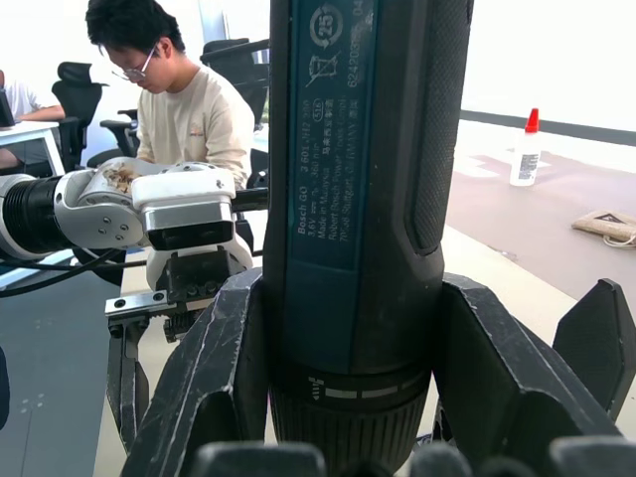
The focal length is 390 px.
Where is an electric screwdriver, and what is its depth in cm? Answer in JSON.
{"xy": [368, 72], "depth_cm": 6.0}
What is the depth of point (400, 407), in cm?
8.0
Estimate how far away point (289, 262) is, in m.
0.072
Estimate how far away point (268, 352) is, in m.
0.082
